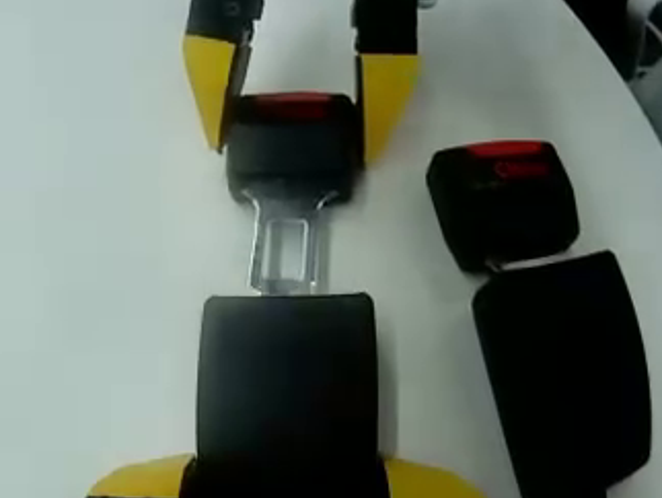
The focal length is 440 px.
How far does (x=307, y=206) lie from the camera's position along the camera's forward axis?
16.2 cm

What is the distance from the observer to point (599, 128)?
0.200m

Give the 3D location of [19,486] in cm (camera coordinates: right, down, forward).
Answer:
(-11.0, 8.8, 11.0)

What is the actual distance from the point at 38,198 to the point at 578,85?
0.300 meters

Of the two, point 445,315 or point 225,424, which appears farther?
point 445,315

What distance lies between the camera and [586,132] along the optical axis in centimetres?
19.8

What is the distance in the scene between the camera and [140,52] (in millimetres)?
223

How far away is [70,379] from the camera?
0.437 feet

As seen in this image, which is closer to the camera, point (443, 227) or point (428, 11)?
point (443, 227)

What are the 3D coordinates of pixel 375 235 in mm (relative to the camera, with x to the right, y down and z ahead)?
(17, -5, 165)

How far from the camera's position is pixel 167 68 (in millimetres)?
213

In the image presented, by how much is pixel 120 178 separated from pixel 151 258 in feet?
0.154

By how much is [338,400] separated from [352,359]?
11mm

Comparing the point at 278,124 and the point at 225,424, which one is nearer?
the point at 225,424

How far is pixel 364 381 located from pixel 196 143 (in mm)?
134

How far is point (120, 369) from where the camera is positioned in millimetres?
137

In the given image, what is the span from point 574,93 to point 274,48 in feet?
0.571

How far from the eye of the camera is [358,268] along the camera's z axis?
0.158 metres

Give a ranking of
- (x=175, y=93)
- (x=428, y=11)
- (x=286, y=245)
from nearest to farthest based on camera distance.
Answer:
(x=286, y=245)
(x=175, y=93)
(x=428, y=11)

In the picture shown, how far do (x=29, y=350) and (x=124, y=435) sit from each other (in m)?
0.054

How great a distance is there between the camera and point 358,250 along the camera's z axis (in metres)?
0.161

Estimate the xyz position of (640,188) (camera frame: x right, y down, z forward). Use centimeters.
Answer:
(16.1, -3.0, 18.2)

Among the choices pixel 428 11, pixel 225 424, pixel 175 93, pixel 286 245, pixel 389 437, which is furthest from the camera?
pixel 428 11
